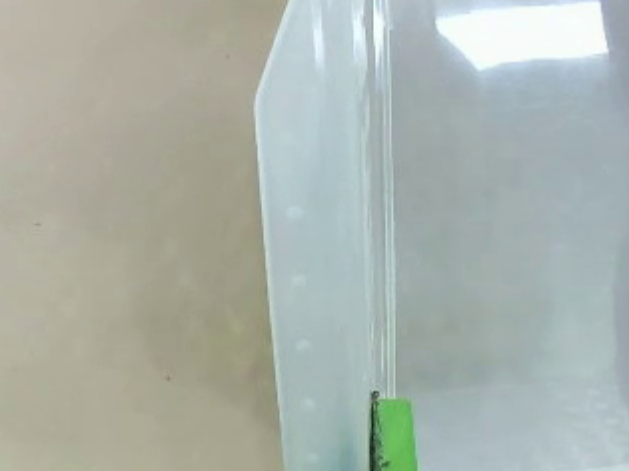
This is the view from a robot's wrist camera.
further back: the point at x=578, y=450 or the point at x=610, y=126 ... The point at x=578, y=450.
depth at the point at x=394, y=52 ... 15.3 cm.
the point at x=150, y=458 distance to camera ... 19.5 cm.
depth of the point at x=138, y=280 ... 17.6 cm.
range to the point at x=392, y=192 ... 16.8 cm.
